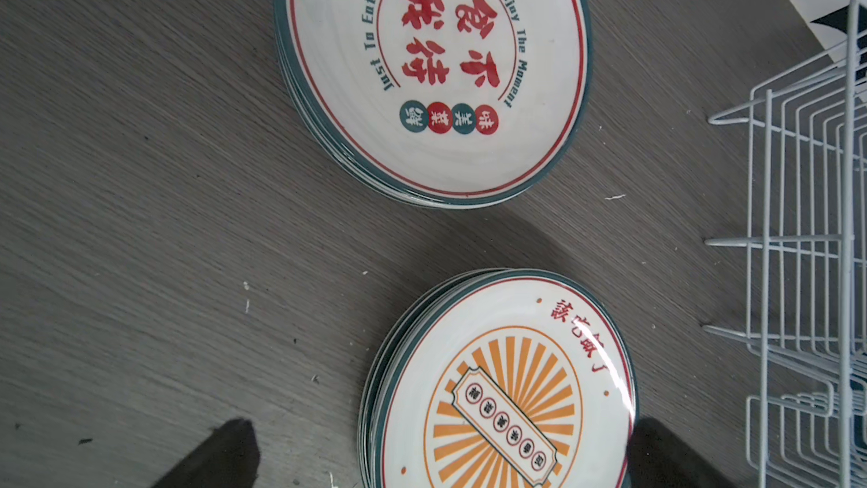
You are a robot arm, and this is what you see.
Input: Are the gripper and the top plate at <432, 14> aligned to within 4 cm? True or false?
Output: false
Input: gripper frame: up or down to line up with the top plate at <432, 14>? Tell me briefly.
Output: It's up in the gripper's frame.
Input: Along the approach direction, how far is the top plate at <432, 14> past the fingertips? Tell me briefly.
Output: Looks like 20.2 cm.
